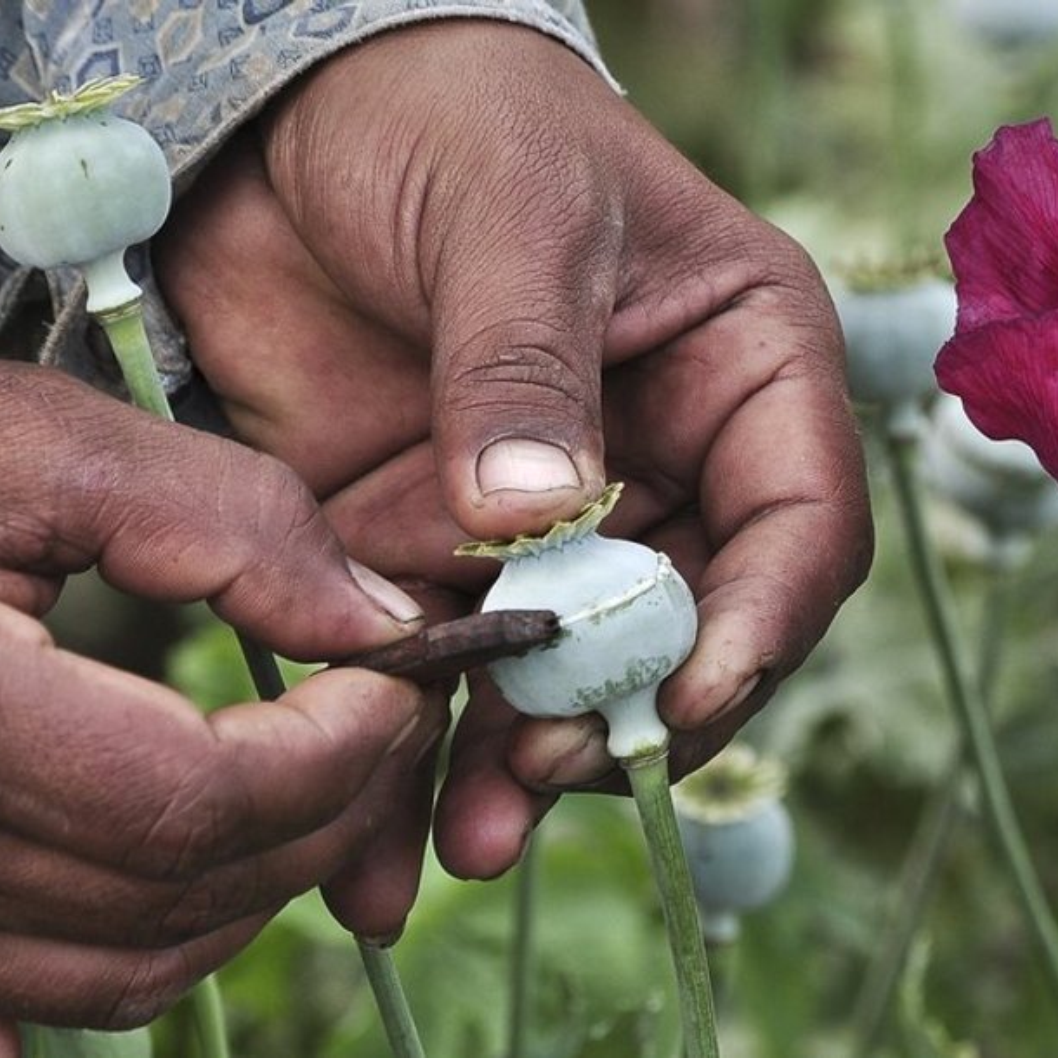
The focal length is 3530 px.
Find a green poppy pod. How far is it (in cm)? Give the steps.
Location: (594, 628)
Edge pixels: (555, 528), (646, 753)
Apparent size = sqrt((646 - 555)^2 + (753 - 528)^2) = 243 px
Real size ≈ 4.2 cm
Depth = focal length * real size / apparent size = 3530 * 4.2 / 243 = 61.0 cm
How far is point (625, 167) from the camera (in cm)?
74.0
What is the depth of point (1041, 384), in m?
0.604
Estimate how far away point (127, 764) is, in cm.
59.9
